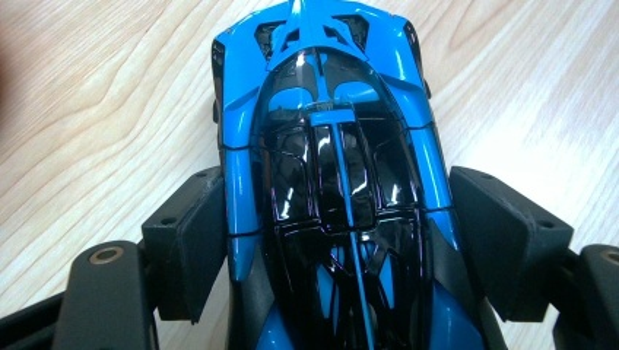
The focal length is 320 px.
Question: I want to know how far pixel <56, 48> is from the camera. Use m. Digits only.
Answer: 0.165

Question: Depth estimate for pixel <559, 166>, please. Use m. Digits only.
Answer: 0.128

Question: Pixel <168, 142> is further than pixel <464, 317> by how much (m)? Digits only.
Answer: 0.076

